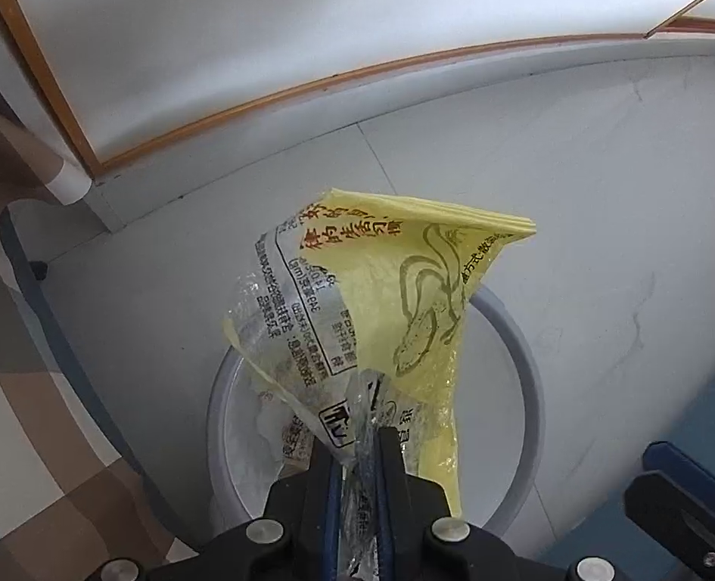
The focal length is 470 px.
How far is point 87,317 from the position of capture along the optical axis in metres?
0.426

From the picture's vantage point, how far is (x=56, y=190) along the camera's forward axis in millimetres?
258

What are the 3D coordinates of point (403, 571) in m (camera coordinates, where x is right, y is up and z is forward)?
(0.008, -0.047, 0.068)

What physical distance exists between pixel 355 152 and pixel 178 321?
0.275 m

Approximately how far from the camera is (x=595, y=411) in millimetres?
560

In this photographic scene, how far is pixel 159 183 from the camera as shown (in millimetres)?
411

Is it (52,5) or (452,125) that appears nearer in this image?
(52,5)

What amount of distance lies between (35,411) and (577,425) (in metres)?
0.593

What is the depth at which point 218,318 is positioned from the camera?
18.29 inches

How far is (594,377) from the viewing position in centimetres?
56.9

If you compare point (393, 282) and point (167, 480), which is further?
point (167, 480)

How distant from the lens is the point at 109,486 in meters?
0.212

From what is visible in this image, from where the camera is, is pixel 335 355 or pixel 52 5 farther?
pixel 52 5

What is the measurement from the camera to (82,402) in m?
0.254

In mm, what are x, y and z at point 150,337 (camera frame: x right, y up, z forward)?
(-211, -45, 442)

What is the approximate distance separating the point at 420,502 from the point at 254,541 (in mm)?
35

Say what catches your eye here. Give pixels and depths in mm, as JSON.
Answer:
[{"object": "round white bin", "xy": [529, 387], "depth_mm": 273}]

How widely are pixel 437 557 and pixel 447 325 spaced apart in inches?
2.63
